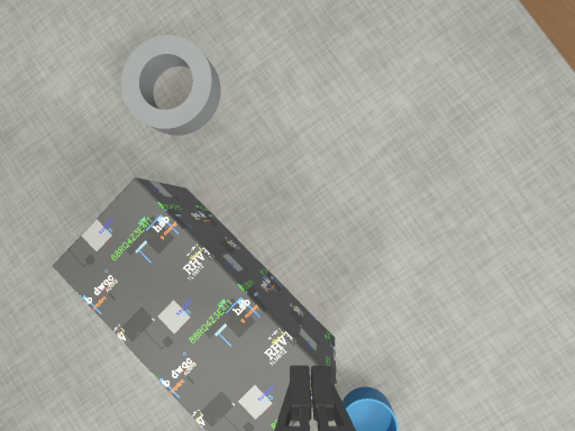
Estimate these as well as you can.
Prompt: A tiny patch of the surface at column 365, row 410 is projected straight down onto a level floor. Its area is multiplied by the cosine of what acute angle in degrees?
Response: 0°.

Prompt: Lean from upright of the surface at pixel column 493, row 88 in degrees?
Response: 90°.

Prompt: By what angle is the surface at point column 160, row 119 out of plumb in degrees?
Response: 90°.

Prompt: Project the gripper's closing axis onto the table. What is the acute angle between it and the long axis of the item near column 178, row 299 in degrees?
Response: 44°.

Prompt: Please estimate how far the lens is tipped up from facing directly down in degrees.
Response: 6°.

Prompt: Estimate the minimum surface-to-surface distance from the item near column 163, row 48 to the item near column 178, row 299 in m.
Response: 0.033 metres.

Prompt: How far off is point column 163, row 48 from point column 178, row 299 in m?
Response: 0.144 metres.

